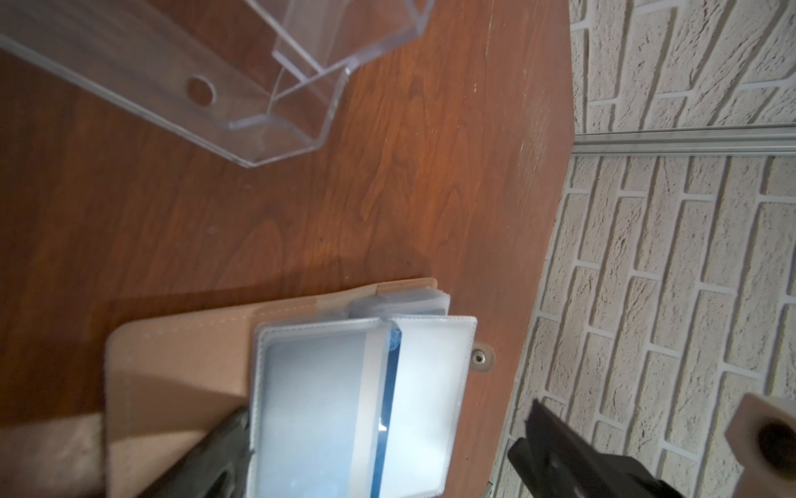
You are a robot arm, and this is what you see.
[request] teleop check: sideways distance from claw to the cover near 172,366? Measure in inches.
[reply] Left by 2.5 in
